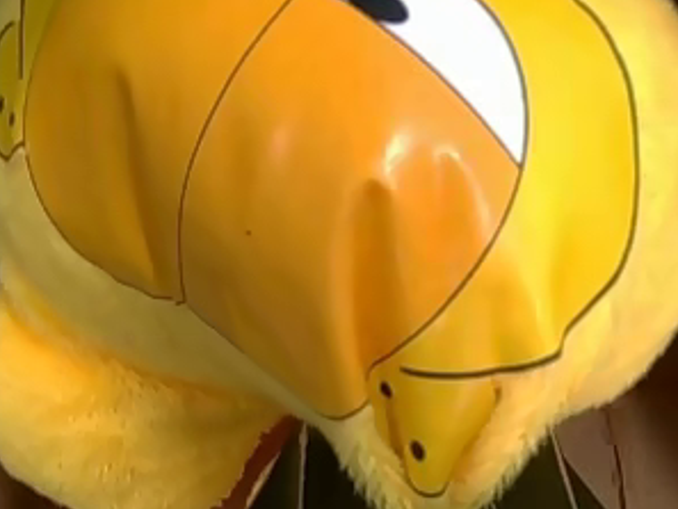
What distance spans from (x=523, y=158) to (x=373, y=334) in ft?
0.057

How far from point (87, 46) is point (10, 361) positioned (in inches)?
1.60

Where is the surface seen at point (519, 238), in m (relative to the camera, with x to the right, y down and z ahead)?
(0.013, -0.001, 0.067)

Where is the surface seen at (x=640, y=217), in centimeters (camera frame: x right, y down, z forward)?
(2.5, -0.3, 7.6)

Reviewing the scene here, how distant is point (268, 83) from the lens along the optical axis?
7.0 cm

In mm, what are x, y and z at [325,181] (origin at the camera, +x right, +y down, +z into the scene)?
(-1, -5, 65)

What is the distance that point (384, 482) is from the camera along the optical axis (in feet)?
0.224

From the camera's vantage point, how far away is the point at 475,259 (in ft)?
0.215

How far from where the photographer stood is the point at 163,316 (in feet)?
0.269

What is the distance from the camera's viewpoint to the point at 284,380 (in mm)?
71

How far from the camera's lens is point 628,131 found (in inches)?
3.01

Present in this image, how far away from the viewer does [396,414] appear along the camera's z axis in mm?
68

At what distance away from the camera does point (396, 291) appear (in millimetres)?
65

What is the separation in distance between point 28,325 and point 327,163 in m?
0.050

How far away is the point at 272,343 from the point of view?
70 mm

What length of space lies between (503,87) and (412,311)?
0.063 ft

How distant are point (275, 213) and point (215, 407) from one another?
4.0 centimetres
